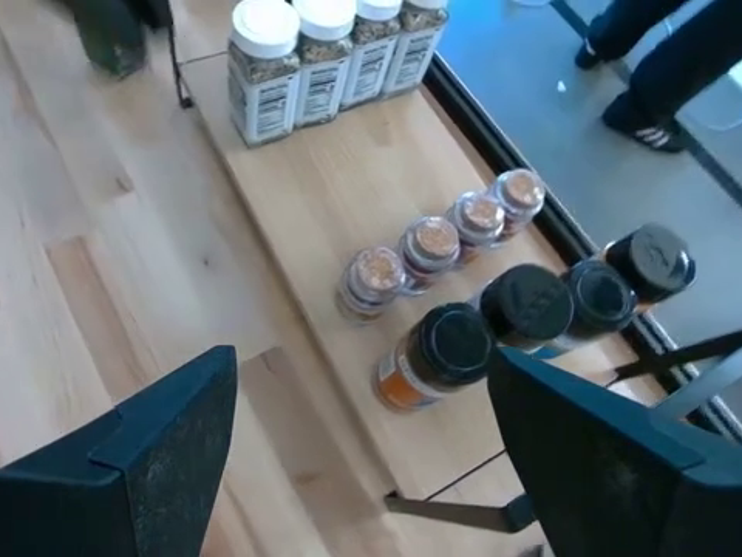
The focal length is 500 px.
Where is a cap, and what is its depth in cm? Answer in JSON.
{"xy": [266, 33], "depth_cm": 32.4}
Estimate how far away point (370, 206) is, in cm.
41.1
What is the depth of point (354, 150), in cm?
43.0
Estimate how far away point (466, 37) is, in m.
1.725
